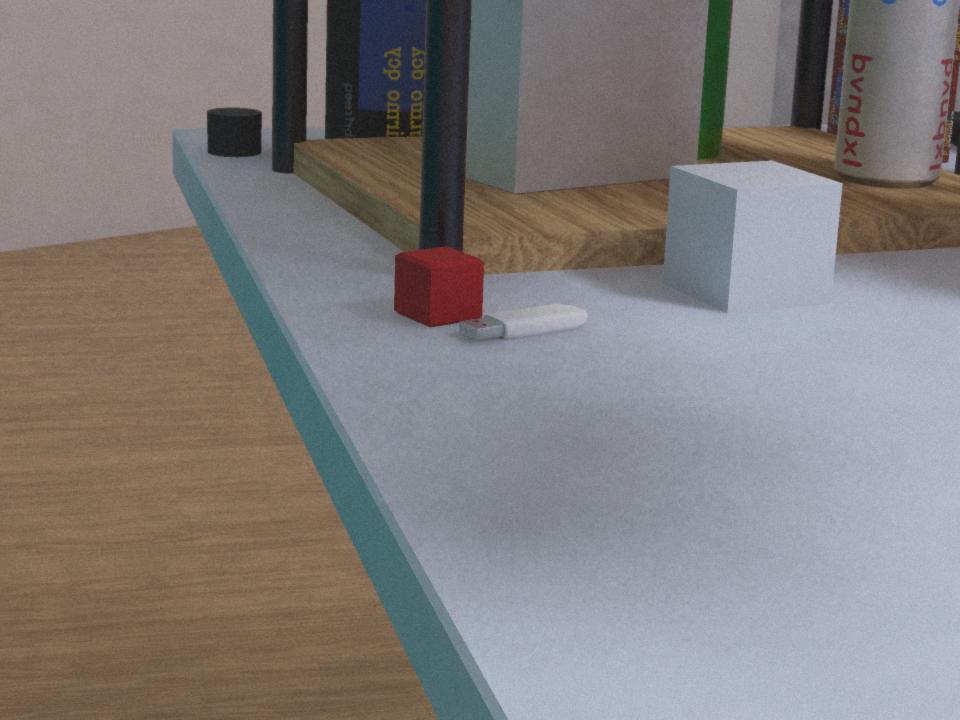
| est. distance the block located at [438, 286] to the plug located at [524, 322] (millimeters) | 36 |
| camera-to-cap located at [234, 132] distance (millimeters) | 1003 |
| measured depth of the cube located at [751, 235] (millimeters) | 723 |
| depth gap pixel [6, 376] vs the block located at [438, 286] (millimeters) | 2017 |
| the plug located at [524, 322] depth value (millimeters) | 681 |
